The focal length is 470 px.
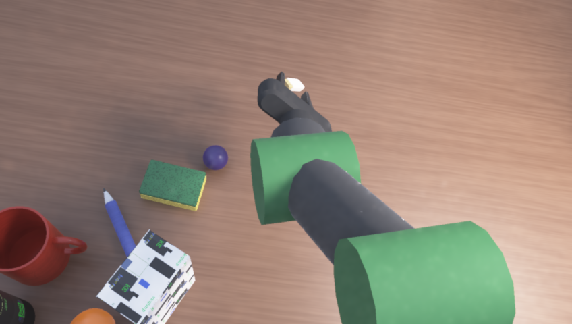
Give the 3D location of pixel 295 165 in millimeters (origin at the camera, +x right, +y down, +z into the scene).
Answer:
(10, 3, 487)

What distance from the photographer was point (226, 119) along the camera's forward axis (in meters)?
0.851

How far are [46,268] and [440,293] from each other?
55.3cm

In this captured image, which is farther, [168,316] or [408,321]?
[168,316]

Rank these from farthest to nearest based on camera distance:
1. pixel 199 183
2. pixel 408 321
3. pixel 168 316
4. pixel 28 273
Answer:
pixel 199 183 > pixel 168 316 > pixel 28 273 > pixel 408 321

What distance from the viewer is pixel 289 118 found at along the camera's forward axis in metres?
0.600

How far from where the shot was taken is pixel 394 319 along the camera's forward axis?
316 mm

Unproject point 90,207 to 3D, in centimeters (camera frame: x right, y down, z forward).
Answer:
(-31.5, 7.3, 75.0)

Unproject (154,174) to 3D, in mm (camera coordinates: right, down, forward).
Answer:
(-215, 20, 759)

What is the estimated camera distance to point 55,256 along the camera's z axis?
2.159ft

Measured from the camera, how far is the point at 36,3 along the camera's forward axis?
2.962 ft

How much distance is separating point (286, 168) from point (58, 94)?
545 mm

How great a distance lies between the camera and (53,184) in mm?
758

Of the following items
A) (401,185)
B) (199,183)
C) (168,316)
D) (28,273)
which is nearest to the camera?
(28,273)

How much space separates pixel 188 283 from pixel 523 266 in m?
0.569

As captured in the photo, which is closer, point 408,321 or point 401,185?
point 408,321

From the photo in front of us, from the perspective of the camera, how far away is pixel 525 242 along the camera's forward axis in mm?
827

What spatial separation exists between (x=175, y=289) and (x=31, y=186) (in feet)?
1.063

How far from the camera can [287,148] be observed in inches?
19.57

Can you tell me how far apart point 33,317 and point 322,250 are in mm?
476

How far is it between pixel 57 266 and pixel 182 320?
0.648 feet

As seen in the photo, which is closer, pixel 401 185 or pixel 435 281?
pixel 435 281

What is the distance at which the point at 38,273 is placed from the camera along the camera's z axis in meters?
0.645
